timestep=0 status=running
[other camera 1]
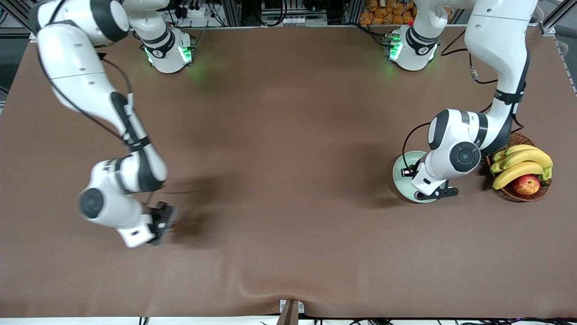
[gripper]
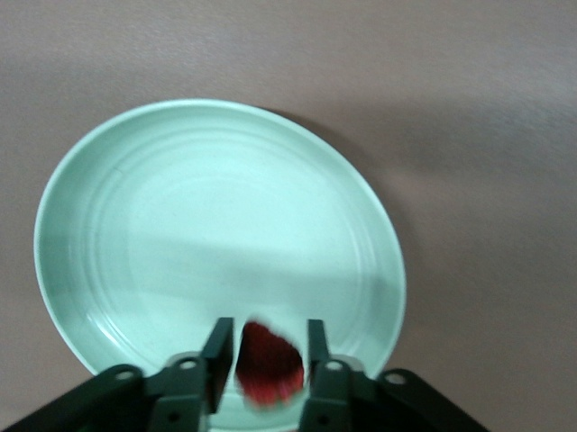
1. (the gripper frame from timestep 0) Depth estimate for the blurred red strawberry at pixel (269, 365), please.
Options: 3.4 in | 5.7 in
5.7 in
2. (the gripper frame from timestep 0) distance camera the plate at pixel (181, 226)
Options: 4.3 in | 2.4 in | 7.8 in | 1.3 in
7.8 in
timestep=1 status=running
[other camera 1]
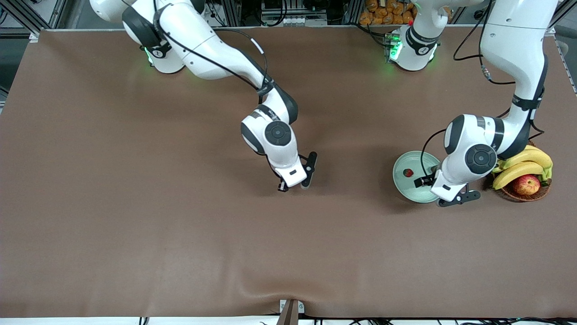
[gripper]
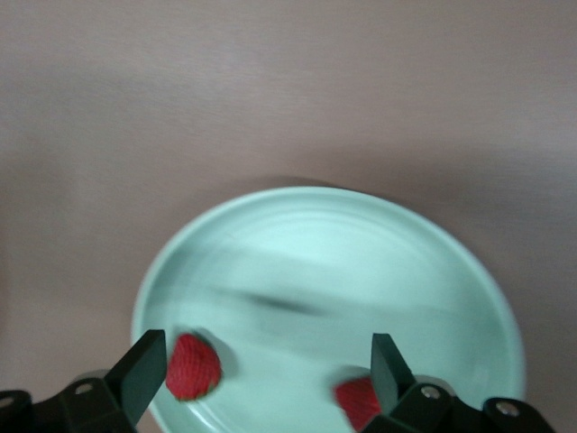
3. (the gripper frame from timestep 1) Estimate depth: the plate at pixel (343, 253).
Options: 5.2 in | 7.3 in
7.3 in
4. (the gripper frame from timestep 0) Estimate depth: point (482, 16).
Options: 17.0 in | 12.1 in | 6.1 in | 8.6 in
6.1 in
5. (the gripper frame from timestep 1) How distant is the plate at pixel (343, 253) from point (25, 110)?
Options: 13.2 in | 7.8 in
7.8 in
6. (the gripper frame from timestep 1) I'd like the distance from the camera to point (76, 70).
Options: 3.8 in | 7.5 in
7.5 in
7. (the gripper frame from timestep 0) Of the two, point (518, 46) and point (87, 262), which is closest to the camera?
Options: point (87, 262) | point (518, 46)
point (518, 46)
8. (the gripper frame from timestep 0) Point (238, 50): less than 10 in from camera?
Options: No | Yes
Yes
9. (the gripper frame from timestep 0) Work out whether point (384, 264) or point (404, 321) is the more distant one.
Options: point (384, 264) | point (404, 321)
point (404, 321)
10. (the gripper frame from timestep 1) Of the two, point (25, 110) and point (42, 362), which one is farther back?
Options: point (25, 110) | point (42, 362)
point (42, 362)
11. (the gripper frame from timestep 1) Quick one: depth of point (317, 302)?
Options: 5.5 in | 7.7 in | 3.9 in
7.7 in
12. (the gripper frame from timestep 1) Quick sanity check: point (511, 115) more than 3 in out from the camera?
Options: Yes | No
Yes
